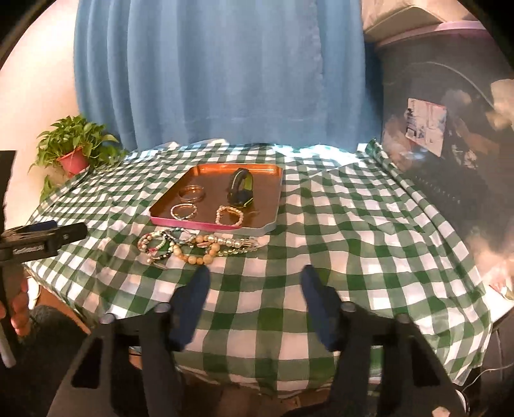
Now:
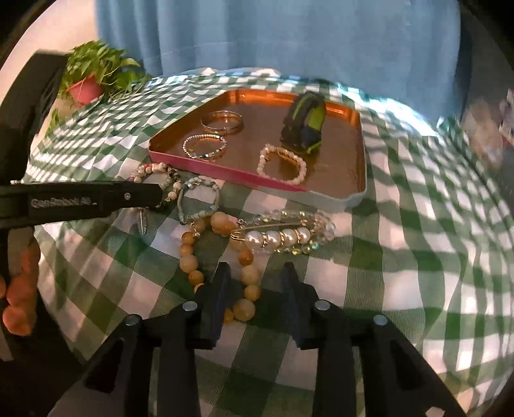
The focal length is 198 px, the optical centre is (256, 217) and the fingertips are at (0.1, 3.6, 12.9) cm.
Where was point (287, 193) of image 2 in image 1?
[232, 231]
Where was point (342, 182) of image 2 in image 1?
[265, 219]
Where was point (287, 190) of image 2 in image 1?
[232, 229]
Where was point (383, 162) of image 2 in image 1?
[295, 200]
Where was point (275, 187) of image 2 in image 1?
[226, 229]
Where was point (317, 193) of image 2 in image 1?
[247, 227]
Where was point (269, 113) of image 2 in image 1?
[221, 181]
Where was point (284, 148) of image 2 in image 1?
[230, 206]
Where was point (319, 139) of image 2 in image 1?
[251, 196]
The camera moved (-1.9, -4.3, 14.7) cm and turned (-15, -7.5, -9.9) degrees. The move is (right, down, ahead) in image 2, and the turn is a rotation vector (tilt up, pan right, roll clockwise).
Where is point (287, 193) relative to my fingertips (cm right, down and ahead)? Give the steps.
Same point in image 1: (232, 231)
Lens distortion: small
Without the rotation = (232, 231) rotated by (15, 7.5, 9.9) degrees = (260, 177)
Disparity in x = 260 - 287 = -27 px
Pixels from centre = 260 - 256 = 4 px
Depth = (focal length * move right - pixels from centre * move ahead) / disparity = (198 * (-1.9) - 4 * 14.7) / (-27) = (-376.2 - 58.8) / (-27) = -435 / (-27) = 16.1 cm
Right of the camera = (x - centre x) * depth / focal length = (287 - 256) * 16.1 / 198 = 2.5 cm
Down from the camera = (y - centre y) * depth / focal length = (193 - 217) * 16.1 / 198 = -2.0 cm
Offset = (right, down, depth) - fingertips = (2.5, -2.0, 16.1) - (0.1, 3.6, 12.9) = (2.4, -5.6, 3.2) cm
Would closing now pinch that exact spot? no
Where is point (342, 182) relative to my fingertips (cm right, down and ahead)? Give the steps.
Same point in image 1: (265, 219)
Lens distortion: too large to triangulate
Depth ~ 18.4 cm
Right of the camera ~ 8.8 cm
Down from the camera ~ -3.5 cm
Offset = (right, down, depth) - fingertips = (8.8, -3.5, 18.4) - (0.1, 3.6, 12.9) = (8.7, -7.1, 5.5) cm
Would closing now pinch that exact spot? no
